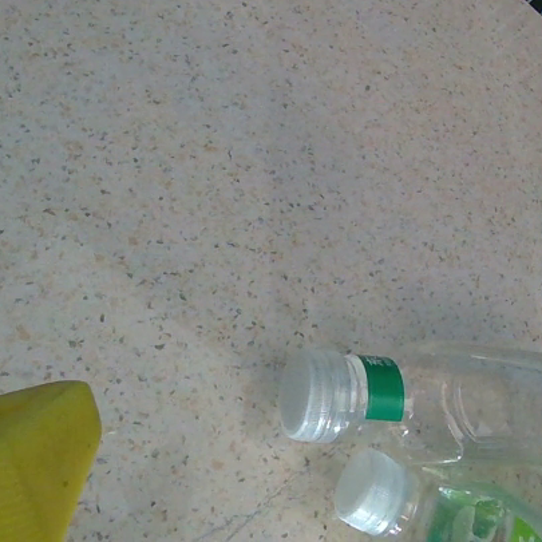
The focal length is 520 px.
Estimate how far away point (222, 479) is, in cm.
23.3
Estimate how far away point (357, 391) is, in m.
0.229
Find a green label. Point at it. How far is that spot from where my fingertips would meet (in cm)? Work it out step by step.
Where the fingertips would meet: at (352, 411), depth ≈ 9.3 cm
Green label: at (386, 407), depth ≈ 23.1 cm
Forward = object depth − fingertip depth = 23.1 − 9.3 = 13.8 cm
Right of the fingertips ≈ 1.7 cm
Down from the fingertips ≈ 4.9 cm
Total distance = √(forward² + right² + down²) = √(13.8² + 1.7² + 4.9²) = 14.7 cm
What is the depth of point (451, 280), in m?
0.338
